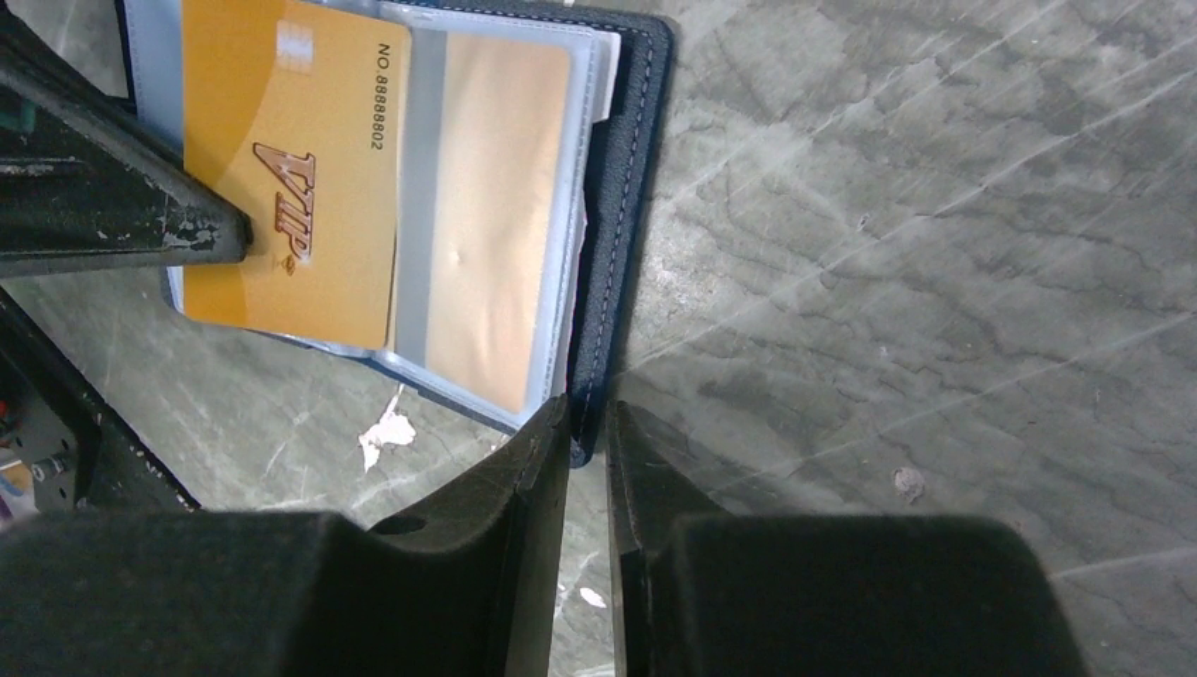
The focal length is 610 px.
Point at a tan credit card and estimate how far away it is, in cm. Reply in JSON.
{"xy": [292, 64], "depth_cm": 14.8}
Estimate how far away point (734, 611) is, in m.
0.030
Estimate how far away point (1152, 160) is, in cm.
9.4
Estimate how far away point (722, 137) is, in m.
0.123
